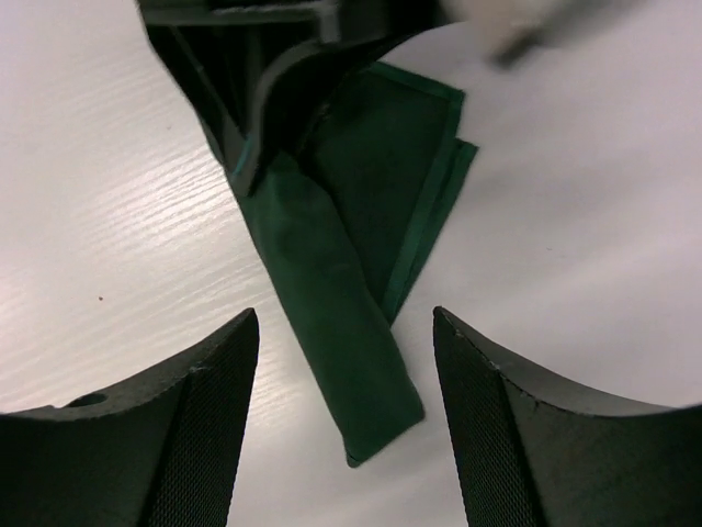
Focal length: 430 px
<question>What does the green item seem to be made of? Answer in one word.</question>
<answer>fabric</answer>
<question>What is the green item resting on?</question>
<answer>It is lying on a pale, whitish surface.</answer>
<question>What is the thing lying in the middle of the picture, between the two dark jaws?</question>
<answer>a folded green cloth</answer>
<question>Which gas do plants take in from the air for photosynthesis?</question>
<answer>carbon dioxide</answer>
